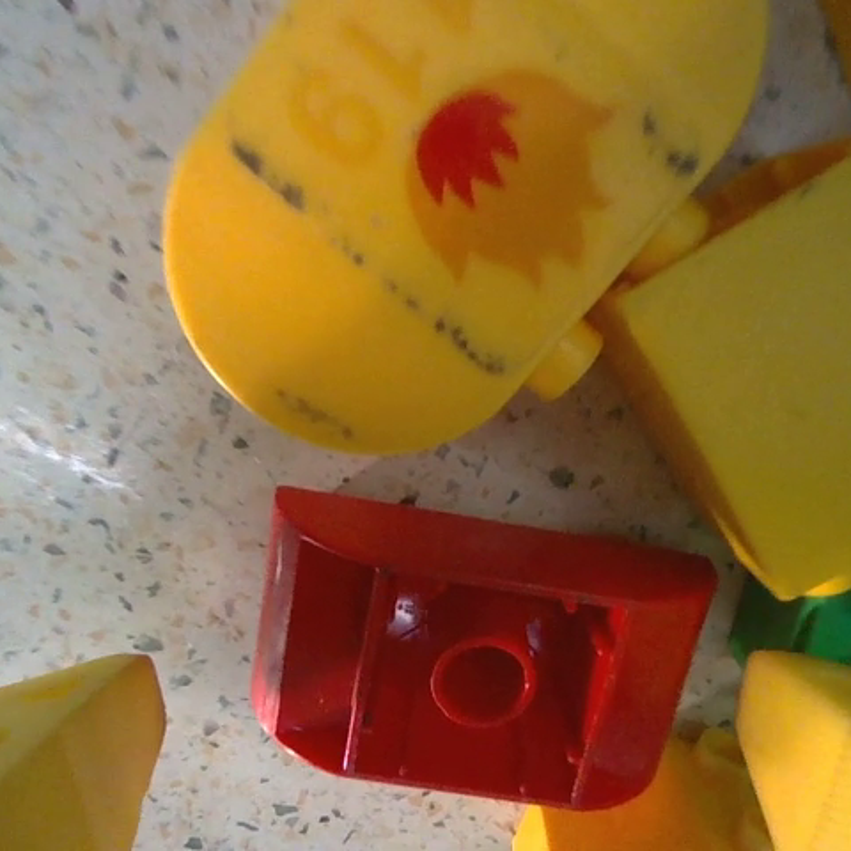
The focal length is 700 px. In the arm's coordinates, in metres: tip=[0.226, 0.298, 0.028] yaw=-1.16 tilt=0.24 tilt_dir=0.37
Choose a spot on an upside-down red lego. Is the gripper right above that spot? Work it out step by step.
Upside-down red lego: at (481, 648)
Spot straight below the gripper: (449, 690)
Error right in the picture: about 0.004 m
Error up in the picture: about 0.007 m
Picture right, in the arm's axes = (cos(yaw), sin(yaw)) = (cos(-1.16), sin(-1.16)) = (0.399, -0.917)
Picture up, in the arm's axes = (-sin(yaw), cos(yaw)) = (0.917, 0.399)
Move = error right * picture right + error up * picture up = 0.004 * (0.399, -0.917) + 0.007 * (0.917, 0.399) = (0.008, -0.001) m
New position = tip + move = (0.226, 0.298) + (0.008, -0.001) = (0.234, 0.297) m
Length of the move = sqrt(0.008^2 + (-0.001)^2) = 0.008 m
Lined up (within 0.02 m)? 0.008 < 0.02, so yes
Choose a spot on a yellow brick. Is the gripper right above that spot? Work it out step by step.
Yellow brick: at (818, 355)
Spot straight below the gripper: (449, 690)
Error right in the picture: about 0.036 m
Error up in the picture: about 0.047 m
Picture right, in the arm's axes = (cos(yaw), sin(yaw)) = (cos(-1.16), sin(-1.16)) = (0.399, -0.917)
Picture up, in the arm's axes = (-sin(yaw), cos(yaw)) = (0.917, 0.399)
Move = error right * picture right + error up * picture up = 0.036 * (0.399, -0.917) + 0.047 * (0.917, 0.399) = (0.057, -0.014) m
New position = tip + move = (0.226, 0.298) + (0.057, -0.014) = (0.283, 0.284) m
Length of the move = sqrt(0.057^2 + (-0.014)^2) = 0.059 m
Lined up (within 0.02 m)? 0.059 >= 0.02, so no
